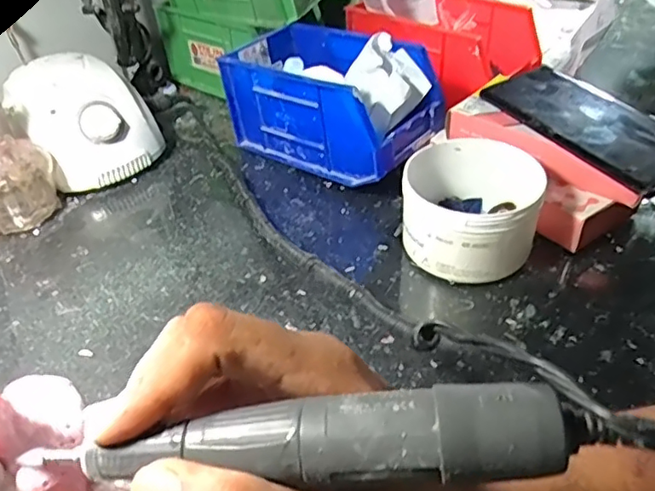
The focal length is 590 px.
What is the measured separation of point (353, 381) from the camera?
0.191 metres

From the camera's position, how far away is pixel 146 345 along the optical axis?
14.77 inches

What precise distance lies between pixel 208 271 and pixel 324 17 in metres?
0.332

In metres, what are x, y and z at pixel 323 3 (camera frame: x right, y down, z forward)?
(-0.004, -0.254, 0.616)

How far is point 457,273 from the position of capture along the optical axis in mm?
391

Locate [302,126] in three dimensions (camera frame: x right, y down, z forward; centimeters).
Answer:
(-2.0, -9.8, 48.2)

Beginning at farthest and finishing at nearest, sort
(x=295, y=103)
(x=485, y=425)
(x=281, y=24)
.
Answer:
(x=281, y=24) → (x=295, y=103) → (x=485, y=425)

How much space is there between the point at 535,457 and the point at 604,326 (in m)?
0.236

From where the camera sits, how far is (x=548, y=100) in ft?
1.459

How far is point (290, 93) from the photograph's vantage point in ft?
1.534

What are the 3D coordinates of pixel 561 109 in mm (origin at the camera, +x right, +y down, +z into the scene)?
(173, -100, 433)

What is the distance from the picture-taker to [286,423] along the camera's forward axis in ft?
0.567

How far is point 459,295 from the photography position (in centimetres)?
39.4

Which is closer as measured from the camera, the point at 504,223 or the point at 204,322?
the point at 204,322

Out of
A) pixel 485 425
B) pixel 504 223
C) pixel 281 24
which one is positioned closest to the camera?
pixel 485 425

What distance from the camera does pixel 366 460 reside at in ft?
0.538

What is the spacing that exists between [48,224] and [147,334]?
0.166m

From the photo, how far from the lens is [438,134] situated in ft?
1.606

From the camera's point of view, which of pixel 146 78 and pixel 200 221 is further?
pixel 146 78

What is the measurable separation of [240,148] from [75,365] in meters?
0.258

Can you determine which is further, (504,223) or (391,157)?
(391,157)

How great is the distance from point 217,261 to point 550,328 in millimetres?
234

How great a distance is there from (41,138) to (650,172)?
0.456m
